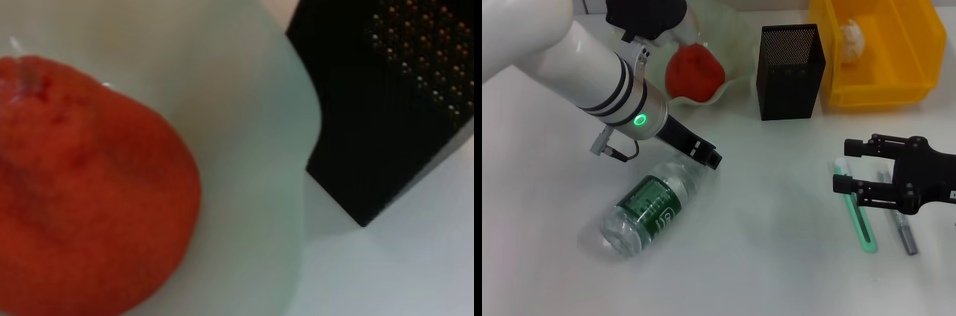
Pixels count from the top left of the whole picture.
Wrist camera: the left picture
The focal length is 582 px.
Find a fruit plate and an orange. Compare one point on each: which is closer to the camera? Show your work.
Fruit plate: at (242, 105), depth ≈ 21.1 cm
Orange: at (61, 191), depth ≈ 16.1 cm
Compare the depths: 16.1 < 21.1
Closer to the camera: orange
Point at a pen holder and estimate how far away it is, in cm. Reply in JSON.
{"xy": [405, 86], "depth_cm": 18.6}
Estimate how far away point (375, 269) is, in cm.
24.5
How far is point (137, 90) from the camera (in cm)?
24.5
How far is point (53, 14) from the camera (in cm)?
24.7
